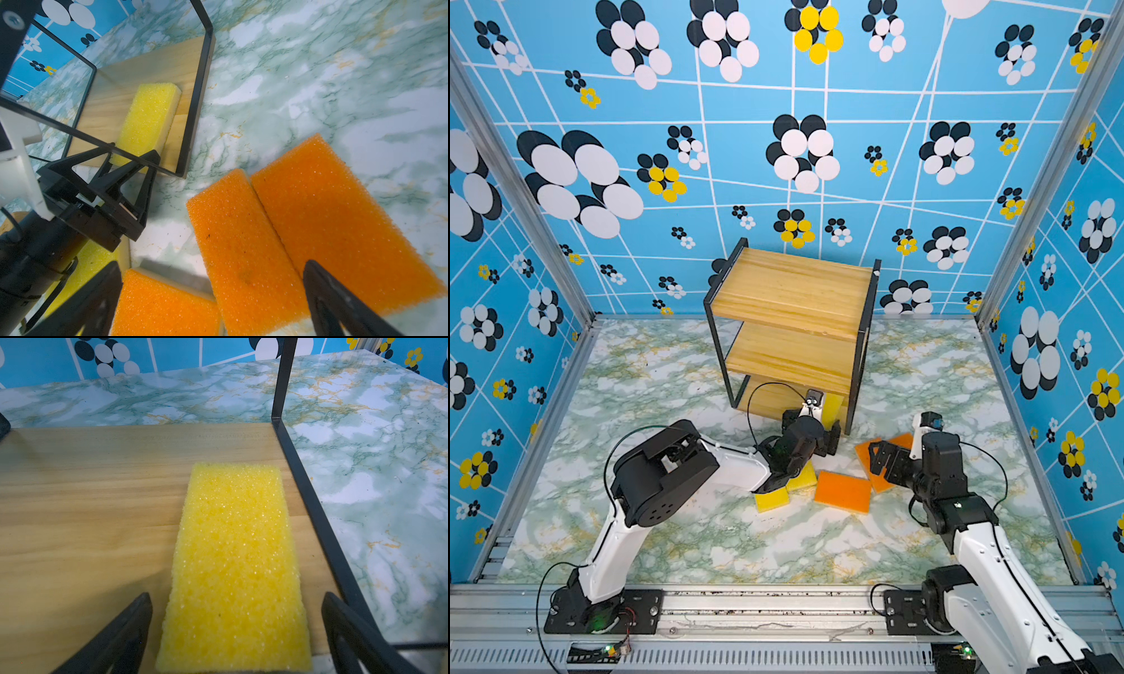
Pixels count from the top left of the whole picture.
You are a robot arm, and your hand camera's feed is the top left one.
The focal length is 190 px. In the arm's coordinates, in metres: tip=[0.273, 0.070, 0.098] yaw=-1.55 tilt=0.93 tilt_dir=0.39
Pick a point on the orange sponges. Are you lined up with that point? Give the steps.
Orange sponges: pixel (242, 247)
Spot straight below the gripper: (246, 259)
Gap right in the image ≈ -0.004 m
Gap up in the image ≈ 0.009 m
Image right, in the arm's axes = (cos(yaw), sin(yaw)) = (cos(-1.55), sin(-1.55)) = (0.021, -1.000)
Image up, in the arm's axes = (-sin(yaw), cos(yaw)) = (1.000, 0.021)
Move = gap right · image right + gap up · image up = -0.004 · (0.021, -1.000) + 0.009 · (1.000, 0.021) = (0.009, 0.004) m
Goal = tip + move = (0.273, 0.070) + (0.009, 0.004) = (0.282, 0.074) m
Length of the move = √(0.009² + 0.004²) = 0.010 m
Lined up (within 0.02 m)? 0.010 < 0.02, so yes
